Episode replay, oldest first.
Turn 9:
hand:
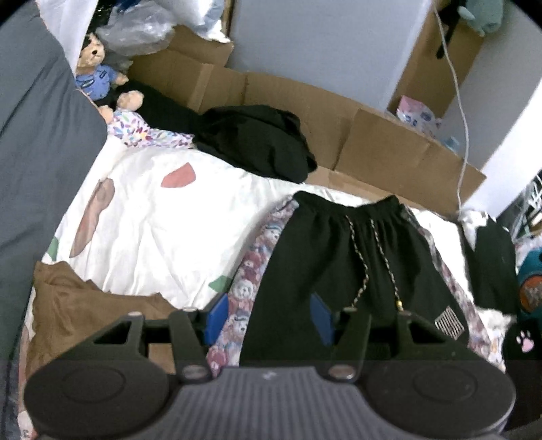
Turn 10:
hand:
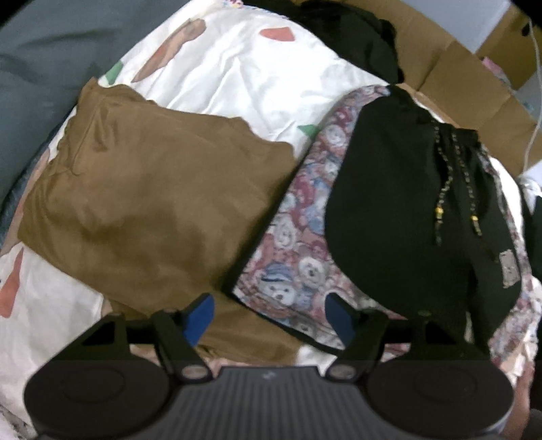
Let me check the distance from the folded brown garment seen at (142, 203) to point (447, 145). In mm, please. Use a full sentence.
The folded brown garment seen at (142, 203) and point (447, 145) sit about 548 mm from each other.
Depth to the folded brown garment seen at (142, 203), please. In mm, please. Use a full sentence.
The folded brown garment seen at (142, 203) lies at roughly 232 mm from the camera.
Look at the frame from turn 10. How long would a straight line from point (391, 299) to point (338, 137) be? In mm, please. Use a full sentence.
The 3D distance between point (391, 299) and point (338, 137) comes to 232 mm.
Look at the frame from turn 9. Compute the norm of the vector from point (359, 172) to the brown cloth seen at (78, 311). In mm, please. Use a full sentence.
Taking depth into account, point (359, 172) and the brown cloth seen at (78, 311) are 740 mm apart.
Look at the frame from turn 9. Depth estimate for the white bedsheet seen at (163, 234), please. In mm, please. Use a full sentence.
The camera is separated from the white bedsheet seen at (163, 234) by 434 mm.
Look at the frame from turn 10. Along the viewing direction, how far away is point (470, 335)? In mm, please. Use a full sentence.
The estimated depth of point (470, 335) from the camera is 289 mm.
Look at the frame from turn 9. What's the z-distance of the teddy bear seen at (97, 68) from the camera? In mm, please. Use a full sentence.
The camera is separated from the teddy bear seen at (97, 68) by 393 mm.
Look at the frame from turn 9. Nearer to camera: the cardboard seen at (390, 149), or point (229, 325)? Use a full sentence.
In the depth comparison of the cardboard seen at (390, 149) and point (229, 325), the closer one is point (229, 325).
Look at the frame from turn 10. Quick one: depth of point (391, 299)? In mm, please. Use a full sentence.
Point (391, 299) appears at a camera distance of 279 mm.
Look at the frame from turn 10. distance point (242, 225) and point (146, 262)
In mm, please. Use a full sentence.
Going straight from point (242, 225) to point (146, 262) covers 100 mm.
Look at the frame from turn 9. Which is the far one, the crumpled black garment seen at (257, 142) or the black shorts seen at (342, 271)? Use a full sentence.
Measured from the camera, the farther of the crumpled black garment seen at (257, 142) and the black shorts seen at (342, 271) is the crumpled black garment.
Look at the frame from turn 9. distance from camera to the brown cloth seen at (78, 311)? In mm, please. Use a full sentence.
The range from the camera to the brown cloth seen at (78, 311) is 316 mm.
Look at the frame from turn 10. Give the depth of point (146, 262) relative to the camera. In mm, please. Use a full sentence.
The camera sees point (146, 262) at a depth of 221 mm.
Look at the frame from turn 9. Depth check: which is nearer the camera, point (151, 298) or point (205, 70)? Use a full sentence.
Comparing how far point (151, 298) and point (205, 70) are from the camera, the nearer is point (151, 298).
